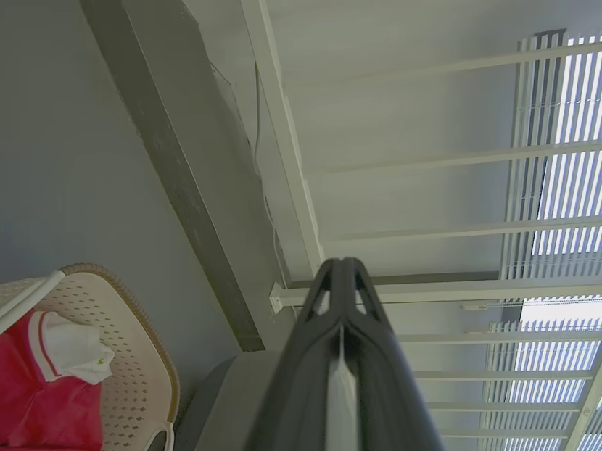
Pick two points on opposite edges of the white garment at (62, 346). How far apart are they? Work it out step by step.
Real span ≈ 8.9 cm
Edge pixels: (30, 345), (111, 350)
Span in the image = √((111 − 30)² + (350 − 345)²) = 81 px
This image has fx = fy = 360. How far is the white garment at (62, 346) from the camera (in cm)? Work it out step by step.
Distance from the camera = focal length × real span / span in the image = 360 × 8.9 / 81 = 39.6 cm
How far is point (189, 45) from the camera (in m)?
0.727
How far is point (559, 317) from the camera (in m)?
1.052
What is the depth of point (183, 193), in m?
0.729
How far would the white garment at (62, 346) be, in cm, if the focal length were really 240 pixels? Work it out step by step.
Distance from the camera = focal length × real span / span in the image = 240 × 8.9 / 81 = 26.4 cm
